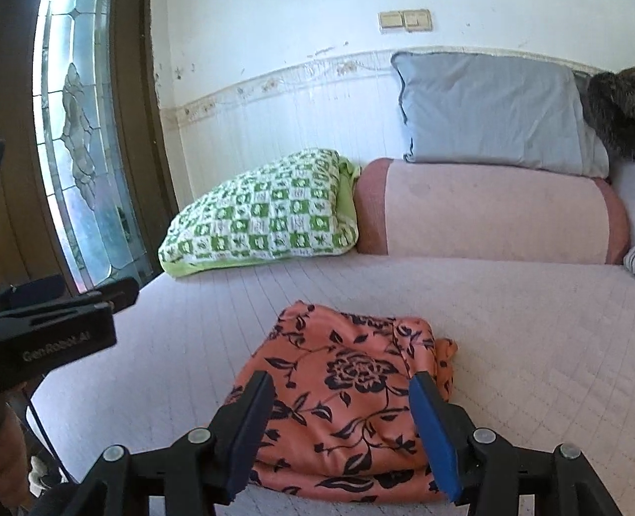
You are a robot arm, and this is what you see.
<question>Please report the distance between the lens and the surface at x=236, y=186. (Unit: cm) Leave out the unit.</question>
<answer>80.4</answer>
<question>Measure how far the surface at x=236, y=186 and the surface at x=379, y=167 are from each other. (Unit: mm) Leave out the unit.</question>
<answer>409</answer>
